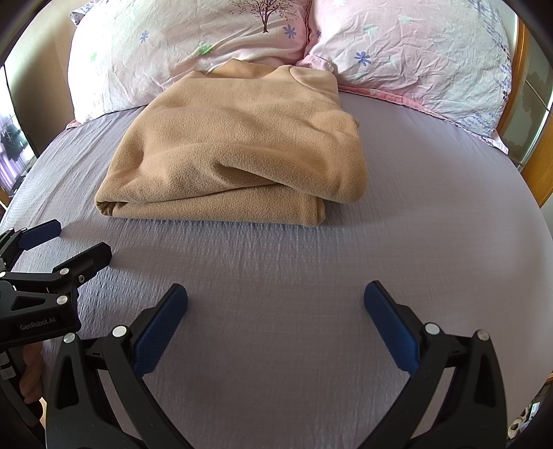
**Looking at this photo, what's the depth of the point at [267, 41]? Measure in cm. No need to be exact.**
22 centimetres.

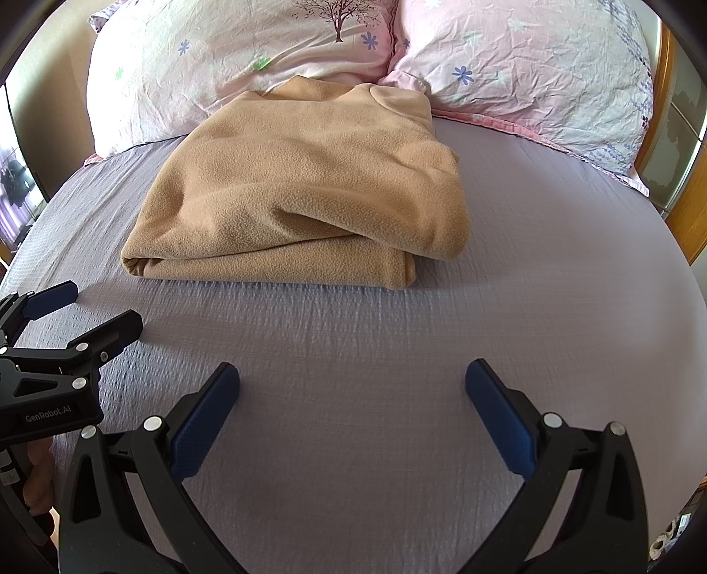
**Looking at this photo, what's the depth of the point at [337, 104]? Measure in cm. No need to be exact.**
17 centimetres.

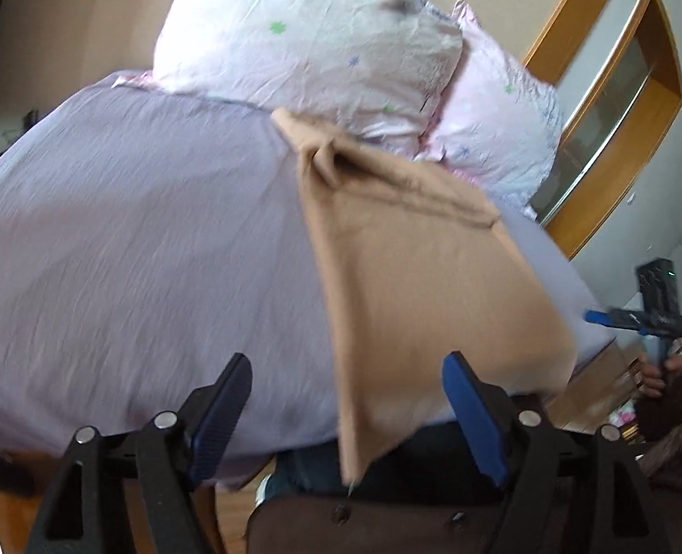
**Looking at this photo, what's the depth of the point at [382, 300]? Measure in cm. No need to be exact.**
24 centimetres.

